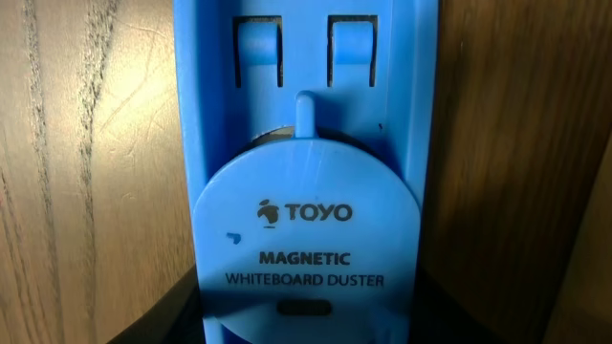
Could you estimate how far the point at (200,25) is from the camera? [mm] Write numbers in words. sixty-two millimetres
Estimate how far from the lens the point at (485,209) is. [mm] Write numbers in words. ninety millimetres
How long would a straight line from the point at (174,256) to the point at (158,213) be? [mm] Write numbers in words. fifteen millimetres
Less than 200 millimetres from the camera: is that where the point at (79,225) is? yes
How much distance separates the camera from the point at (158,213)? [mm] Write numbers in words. ninety-three millimetres
